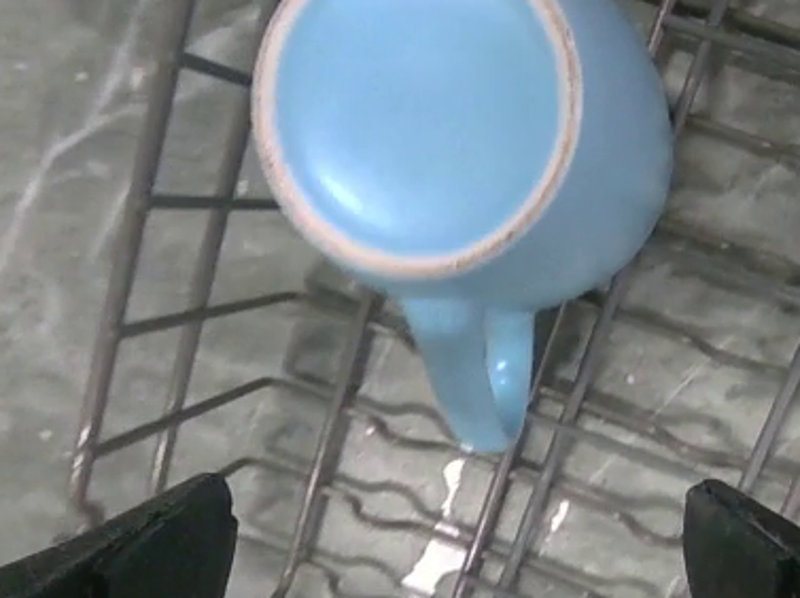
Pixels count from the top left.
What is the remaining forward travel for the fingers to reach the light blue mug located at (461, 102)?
4.1 centimetres along the approach axis.

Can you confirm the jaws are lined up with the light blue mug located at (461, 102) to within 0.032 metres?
no

